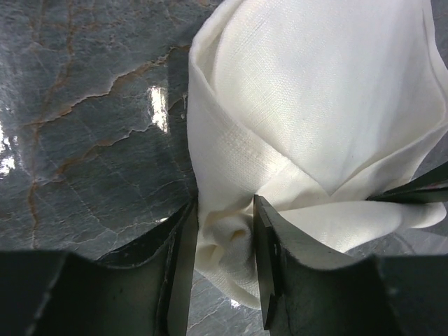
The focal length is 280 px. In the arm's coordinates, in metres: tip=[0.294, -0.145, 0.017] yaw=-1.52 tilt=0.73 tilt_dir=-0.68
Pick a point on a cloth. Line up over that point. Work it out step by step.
Cloth: pixel (318, 96)
Spot straight below the gripper: (224, 203)
Error right in the picture ≈ 0.074 m
Error up in the picture ≈ 0.051 m
Picture right, in the arm's axes = (cos(yaw), sin(yaw)) = (cos(-1.52), sin(-1.52)) = (0.051, -0.999)
Picture up, in the arm's axes = (-sin(yaw), cos(yaw)) = (0.999, 0.051)
Move = error right · picture right + error up · picture up = 0.074 · (0.051, -0.999) + 0.051 · (0.999, 0.051) = (0.055, -0.071) m
Goal = tip + move = (0.294, -0.145) + (0.055, -0.071) = (0.349, -0.216) m
Length of the move = √(0.055² + (-0.071)²) = 0.090 m
Already lined up (within 0.02 m)? 0.090 ≥ 0.02, so no
